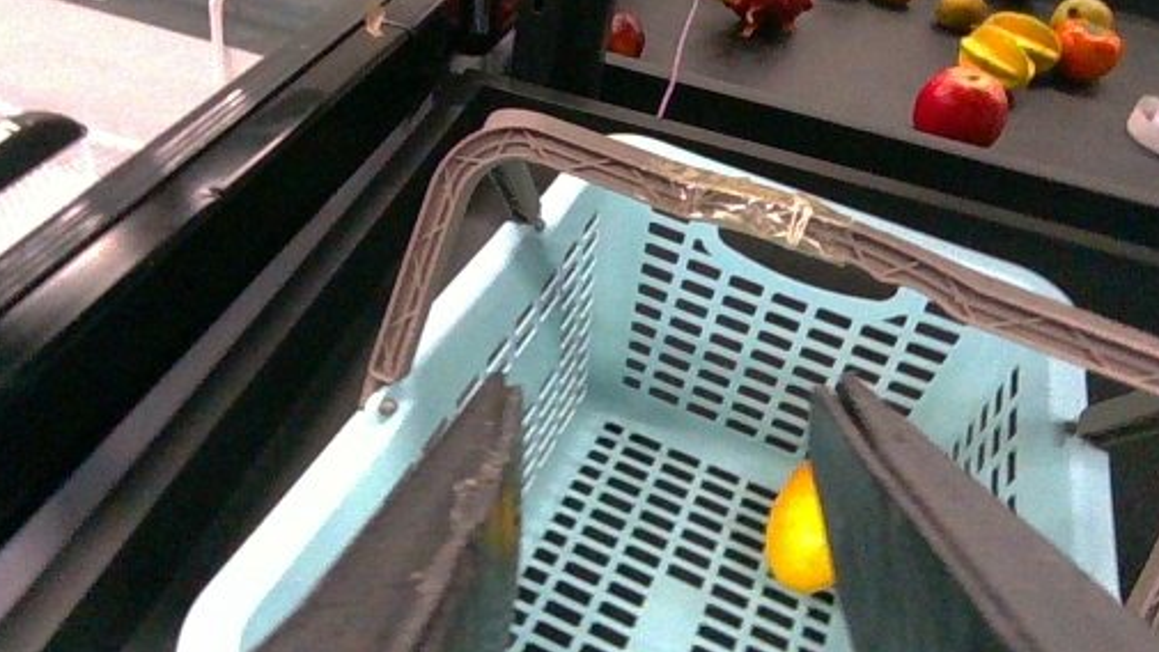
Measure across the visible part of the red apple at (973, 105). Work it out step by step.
True size: about 9.1 cm
Endpoints: (922, 93), (1006, 114)
Apparent size = sqrt((1006 - 922)^2 + (114 - 93)^2) = 87 px
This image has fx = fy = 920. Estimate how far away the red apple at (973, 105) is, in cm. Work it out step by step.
Depth = focal length * true size / apparent size = 920 * 9.1 / 87 = 96.2 cm
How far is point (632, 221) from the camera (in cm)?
55.0
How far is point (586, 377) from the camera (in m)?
0.62
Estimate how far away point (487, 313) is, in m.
0.43
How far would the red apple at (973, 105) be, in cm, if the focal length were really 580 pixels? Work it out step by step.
Depth = focal length * true size / apparent size = 580 * 9.1 / 87 = 60.7 cm
